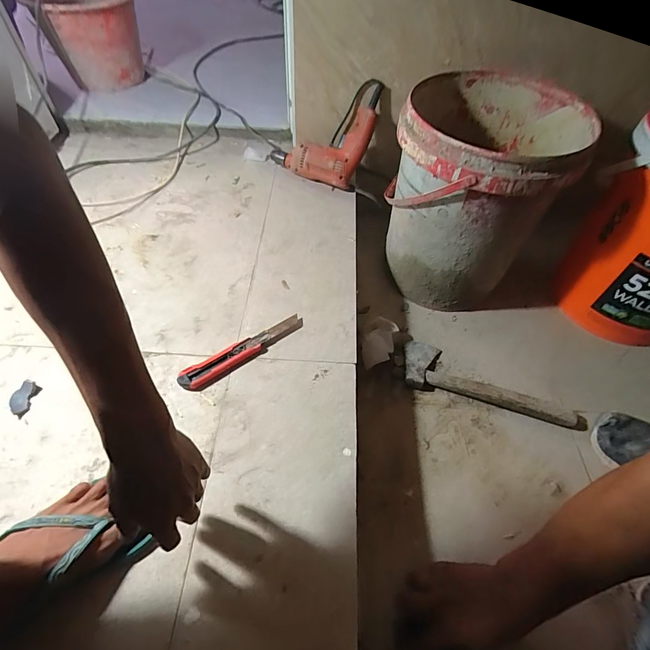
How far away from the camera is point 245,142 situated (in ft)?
3.298

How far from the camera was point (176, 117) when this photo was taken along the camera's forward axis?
38.35 inches

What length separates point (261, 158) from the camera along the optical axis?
0.963 metres

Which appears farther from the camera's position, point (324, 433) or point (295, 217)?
point (295, 217)

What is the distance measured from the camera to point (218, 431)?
51.9cm

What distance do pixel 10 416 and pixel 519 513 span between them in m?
0.771

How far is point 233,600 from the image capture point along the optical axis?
15.96 inches

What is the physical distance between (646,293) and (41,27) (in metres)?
1.579

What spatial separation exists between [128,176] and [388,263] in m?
0.662

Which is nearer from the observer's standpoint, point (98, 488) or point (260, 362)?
point (98, 488)

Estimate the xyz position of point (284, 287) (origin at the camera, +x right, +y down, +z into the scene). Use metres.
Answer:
(-0.075, -0.071, 0.683)

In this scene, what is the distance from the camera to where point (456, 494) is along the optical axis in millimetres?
593

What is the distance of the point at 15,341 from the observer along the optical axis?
59.8 centimetres

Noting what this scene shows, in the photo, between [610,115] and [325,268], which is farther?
[610,115]

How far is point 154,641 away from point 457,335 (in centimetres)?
70.1

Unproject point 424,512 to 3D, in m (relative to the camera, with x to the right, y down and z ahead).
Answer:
(0.153, 0.291, 0.566)

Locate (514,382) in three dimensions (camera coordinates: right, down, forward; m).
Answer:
(0.380, 0.115, 0.734)

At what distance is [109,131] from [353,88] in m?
0.653

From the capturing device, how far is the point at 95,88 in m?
1.047

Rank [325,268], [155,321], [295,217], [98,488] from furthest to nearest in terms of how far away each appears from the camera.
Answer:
[295,217], [325,268], [155,321], [98,488]

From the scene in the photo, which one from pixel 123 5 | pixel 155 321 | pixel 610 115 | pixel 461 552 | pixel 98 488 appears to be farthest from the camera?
pixel 123 5

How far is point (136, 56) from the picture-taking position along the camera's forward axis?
1079 millimetres

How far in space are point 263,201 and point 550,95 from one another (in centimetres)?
61.3
